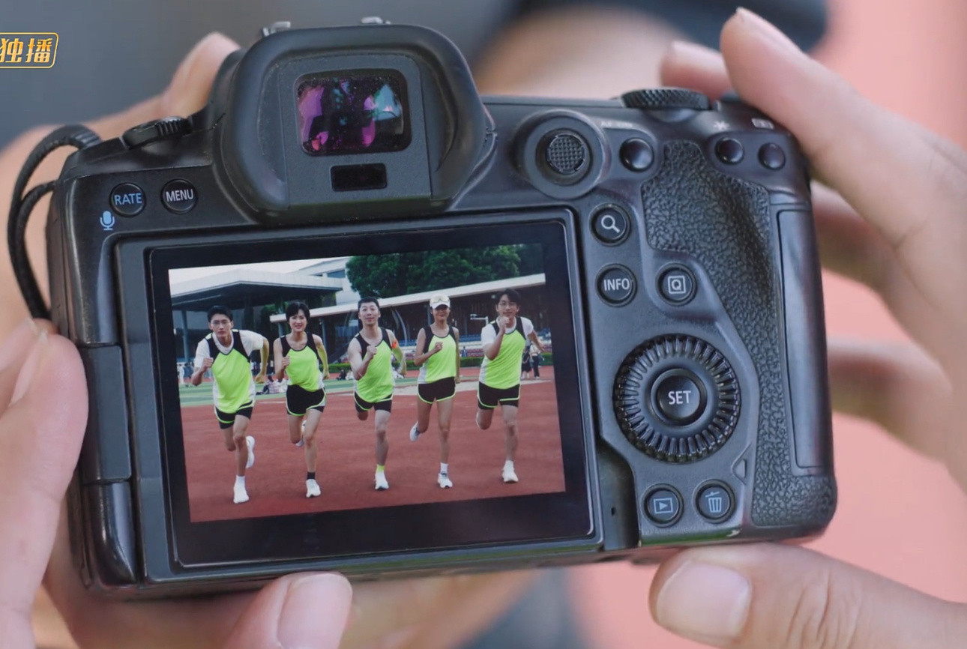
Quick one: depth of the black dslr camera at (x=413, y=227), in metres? 0.23 metres.
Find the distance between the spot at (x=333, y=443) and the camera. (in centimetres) 23 centimetres.
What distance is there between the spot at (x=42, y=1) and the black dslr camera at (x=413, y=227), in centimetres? 14 centimetres.
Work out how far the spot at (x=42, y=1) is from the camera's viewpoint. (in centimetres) 31 centimetres.
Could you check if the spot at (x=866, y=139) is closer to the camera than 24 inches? Yes.
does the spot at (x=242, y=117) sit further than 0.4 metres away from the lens No.
